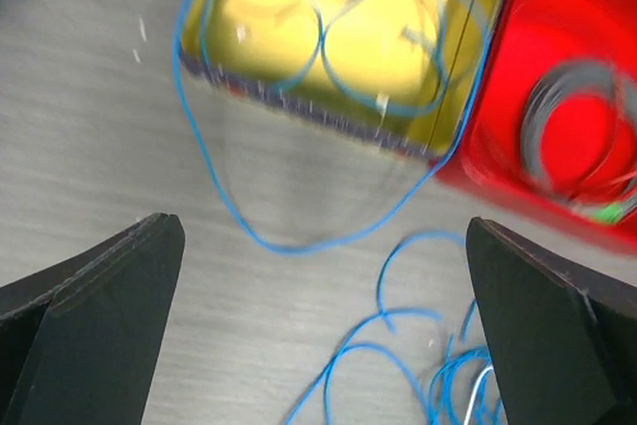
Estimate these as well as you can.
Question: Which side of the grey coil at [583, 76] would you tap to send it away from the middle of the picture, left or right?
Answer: Left.

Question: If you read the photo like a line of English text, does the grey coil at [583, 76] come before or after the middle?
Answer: After.

